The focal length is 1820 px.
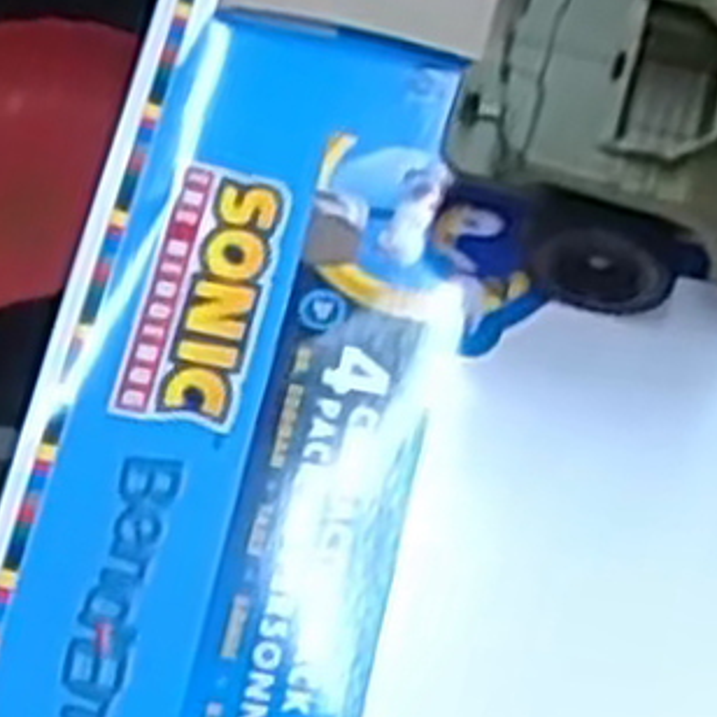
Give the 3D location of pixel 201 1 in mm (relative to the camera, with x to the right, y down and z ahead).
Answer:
(-51, -115, 598)

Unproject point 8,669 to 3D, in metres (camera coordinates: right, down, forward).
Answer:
(-0.096, 0.085, 0.491)

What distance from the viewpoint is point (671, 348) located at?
544 mm

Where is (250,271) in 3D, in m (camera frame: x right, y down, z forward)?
(-0.033, -0.026, 0.555)

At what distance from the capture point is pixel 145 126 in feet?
1.87

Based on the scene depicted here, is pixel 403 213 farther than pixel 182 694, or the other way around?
pixel 403 213

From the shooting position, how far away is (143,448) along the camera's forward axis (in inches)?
20.55

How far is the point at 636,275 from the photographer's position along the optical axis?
537 millimetres

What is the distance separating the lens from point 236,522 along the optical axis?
1.678ft

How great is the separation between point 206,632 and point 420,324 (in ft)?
0.38

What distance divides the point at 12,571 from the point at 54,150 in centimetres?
70.6

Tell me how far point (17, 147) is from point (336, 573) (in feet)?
2.40

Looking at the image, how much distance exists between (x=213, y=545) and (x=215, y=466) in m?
0.03

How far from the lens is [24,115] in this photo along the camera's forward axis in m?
1.18

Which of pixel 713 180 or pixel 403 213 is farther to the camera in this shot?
pixel 403 213

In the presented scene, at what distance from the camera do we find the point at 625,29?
51.6 centimetres

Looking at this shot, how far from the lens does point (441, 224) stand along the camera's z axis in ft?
1.84

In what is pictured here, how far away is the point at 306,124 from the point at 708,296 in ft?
0.45

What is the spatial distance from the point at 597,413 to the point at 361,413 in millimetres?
70

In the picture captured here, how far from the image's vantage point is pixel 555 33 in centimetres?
51.3
